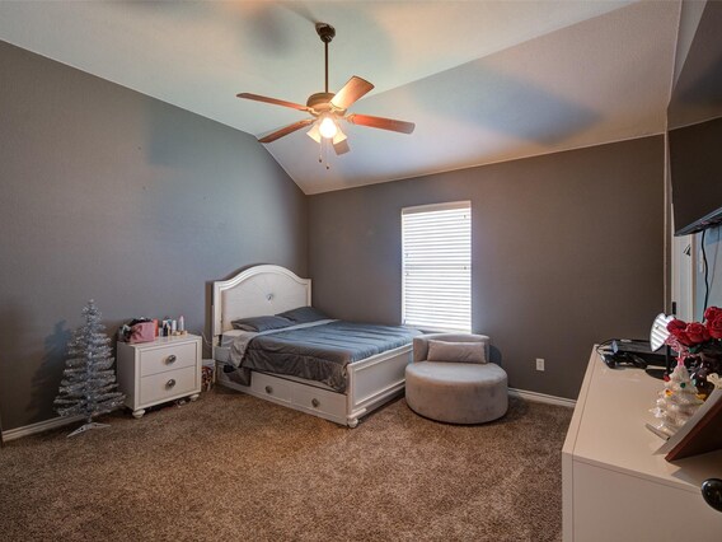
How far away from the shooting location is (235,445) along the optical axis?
251cm

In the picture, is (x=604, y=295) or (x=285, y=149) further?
(x=285, y=149)

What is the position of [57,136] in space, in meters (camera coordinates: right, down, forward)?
(-2.40, -1.07, 2.92)

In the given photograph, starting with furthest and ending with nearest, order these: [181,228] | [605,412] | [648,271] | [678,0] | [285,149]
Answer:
[285,149] > [181,228] > [648,271] > [678,0] > [605,412]

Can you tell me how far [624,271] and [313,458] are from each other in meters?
2.86

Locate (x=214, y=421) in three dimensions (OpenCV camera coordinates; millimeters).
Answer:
(-1180, 1220, 2908)

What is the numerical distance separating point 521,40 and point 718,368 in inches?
90.0

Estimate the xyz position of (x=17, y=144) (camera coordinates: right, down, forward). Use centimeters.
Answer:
(-255, -94, 274)

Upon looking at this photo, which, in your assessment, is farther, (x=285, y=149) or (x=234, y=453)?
(x=285, y=149)

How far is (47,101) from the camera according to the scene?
9.38 ft

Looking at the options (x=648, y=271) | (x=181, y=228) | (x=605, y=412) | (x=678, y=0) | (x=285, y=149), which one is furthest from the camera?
(x=285, y=149)

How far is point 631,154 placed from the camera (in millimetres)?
2836

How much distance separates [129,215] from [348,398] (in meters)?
2.57

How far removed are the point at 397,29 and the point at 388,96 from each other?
0.84 m

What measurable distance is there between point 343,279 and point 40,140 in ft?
10.2

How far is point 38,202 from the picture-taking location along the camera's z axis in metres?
2.83

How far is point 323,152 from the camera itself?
163 inches

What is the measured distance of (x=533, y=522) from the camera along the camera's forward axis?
1.69 m

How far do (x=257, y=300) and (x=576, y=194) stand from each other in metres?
3.52

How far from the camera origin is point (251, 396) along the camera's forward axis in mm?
3471

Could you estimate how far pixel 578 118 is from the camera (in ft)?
9.28

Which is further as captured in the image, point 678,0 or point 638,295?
point 638,295

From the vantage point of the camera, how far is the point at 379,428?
8.99 feet
